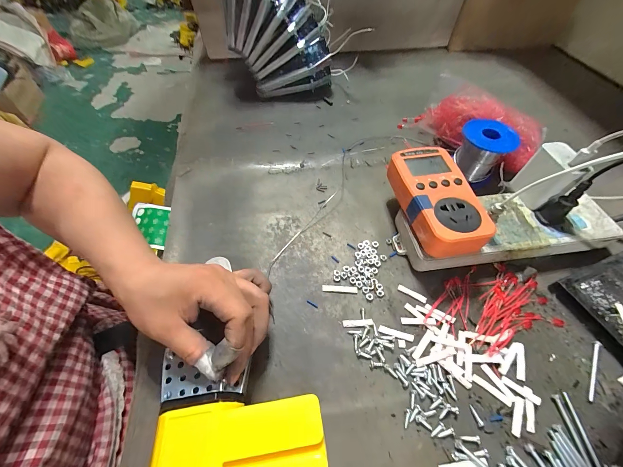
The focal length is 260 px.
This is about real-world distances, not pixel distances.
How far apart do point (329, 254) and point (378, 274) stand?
2.24 inches

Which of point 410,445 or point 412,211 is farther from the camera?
point 412,211

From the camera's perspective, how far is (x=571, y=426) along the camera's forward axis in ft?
0.689

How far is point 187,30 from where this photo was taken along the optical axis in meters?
2.205

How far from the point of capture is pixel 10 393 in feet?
0.559

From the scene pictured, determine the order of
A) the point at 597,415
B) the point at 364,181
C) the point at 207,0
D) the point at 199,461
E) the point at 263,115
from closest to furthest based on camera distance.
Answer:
the point at 199,461 → the point at 597,415 → the point at 364,181 → the point at 263,115 → the point at 207,0

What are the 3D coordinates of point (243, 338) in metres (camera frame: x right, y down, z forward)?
(-0.048, 0.075, 0.187)

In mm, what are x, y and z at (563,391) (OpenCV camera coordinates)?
(214, 134, 224)

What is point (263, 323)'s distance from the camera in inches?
8.49

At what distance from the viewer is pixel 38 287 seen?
21.1 cm

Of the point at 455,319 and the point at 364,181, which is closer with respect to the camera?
the point at 455,319

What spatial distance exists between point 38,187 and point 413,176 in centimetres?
36.0

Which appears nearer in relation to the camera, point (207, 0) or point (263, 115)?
point (263, 115)

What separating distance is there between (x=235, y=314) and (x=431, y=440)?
0.594ft

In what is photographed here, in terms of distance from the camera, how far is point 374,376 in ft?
0.756

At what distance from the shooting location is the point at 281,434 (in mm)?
168

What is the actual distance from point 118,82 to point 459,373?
2885 millimetres

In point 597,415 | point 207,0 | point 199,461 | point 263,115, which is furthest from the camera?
point 207,0

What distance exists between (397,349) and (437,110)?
35.1 centimetres

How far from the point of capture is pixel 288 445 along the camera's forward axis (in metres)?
0.165

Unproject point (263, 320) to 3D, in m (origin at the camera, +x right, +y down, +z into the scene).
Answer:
(-0.039, 0.071, 0.216)

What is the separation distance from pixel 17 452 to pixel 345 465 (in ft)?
0.752

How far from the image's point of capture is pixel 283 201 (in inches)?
13.52
